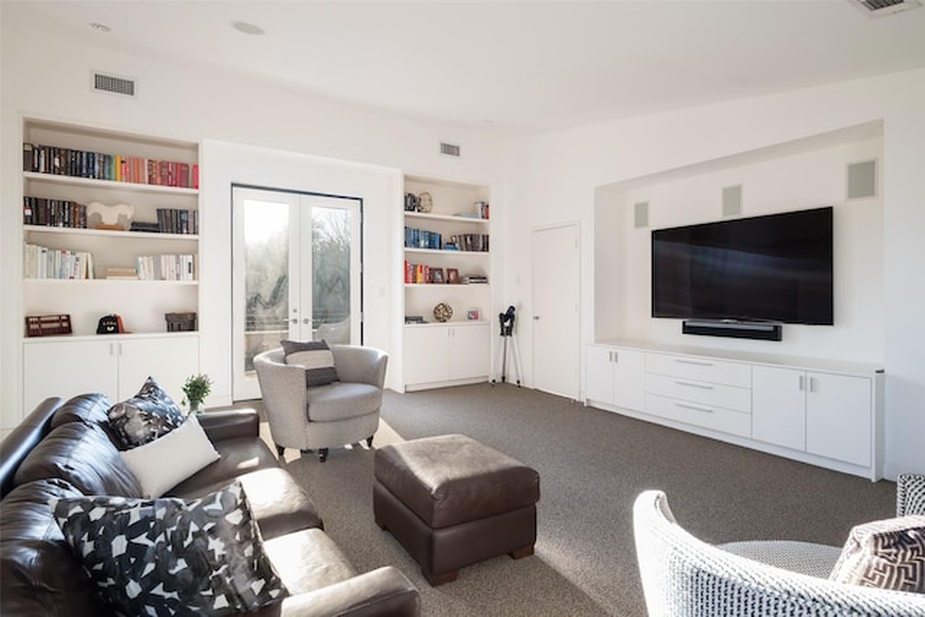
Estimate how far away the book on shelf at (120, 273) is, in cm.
441.8
